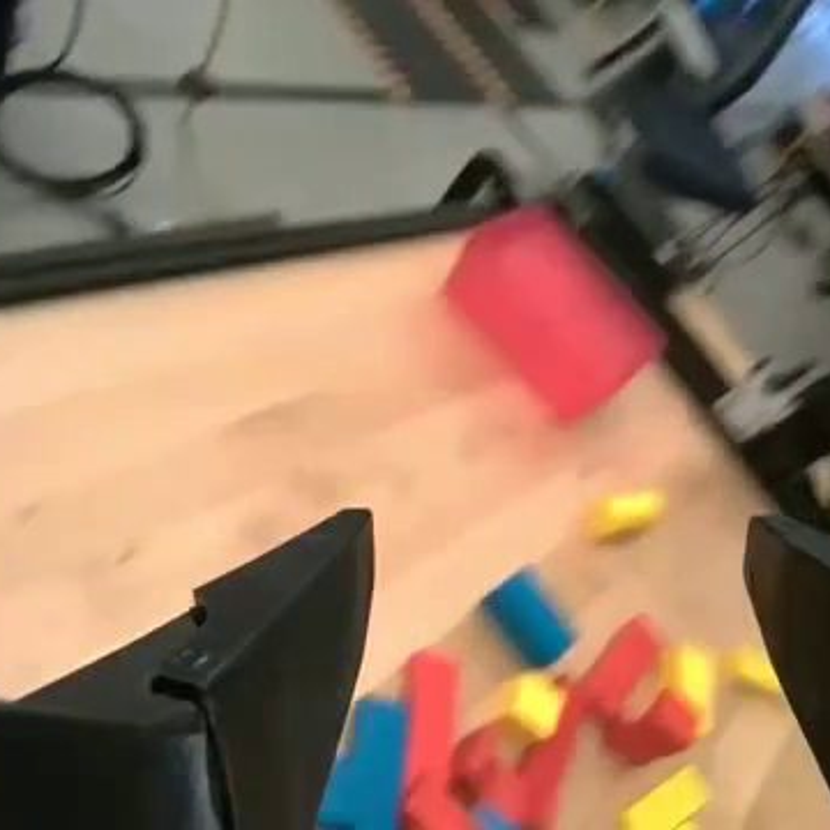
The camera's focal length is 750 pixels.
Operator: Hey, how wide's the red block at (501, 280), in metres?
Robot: Approx. 0.196 m.
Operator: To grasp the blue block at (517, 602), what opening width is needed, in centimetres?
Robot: Approx. 3.8 cm.
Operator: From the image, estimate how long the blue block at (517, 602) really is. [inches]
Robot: Approx. 2.3 in.
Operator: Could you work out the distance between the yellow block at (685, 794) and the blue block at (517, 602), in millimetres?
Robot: Approx. 175 mm.
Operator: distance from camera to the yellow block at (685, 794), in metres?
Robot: Approx. 0.500 m.
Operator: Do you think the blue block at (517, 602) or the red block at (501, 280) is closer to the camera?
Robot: The blue block.
